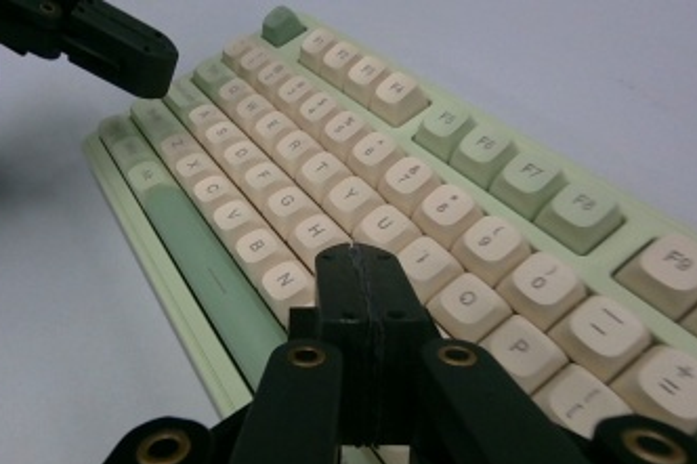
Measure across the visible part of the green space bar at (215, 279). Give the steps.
Actual size ≈ 1.7 cm
Edges: (194, 293), (237, 266)
Apparent size = √((237 - 194)² + (293 - 266)²) = 51 px
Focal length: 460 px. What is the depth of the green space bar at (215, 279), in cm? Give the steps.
Distance from the camera = focal length × actual size / apparent size = 460 × 1.7 / 51 = 15.3 cm
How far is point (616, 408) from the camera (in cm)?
10.6
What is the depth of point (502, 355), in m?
0.120
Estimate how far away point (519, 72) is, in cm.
23.4
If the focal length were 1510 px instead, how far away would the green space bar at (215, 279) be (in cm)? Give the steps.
Distance from the camera = focal length × actual size / apparent size = 1510 × 1.7 / 51 = 50.3 cm
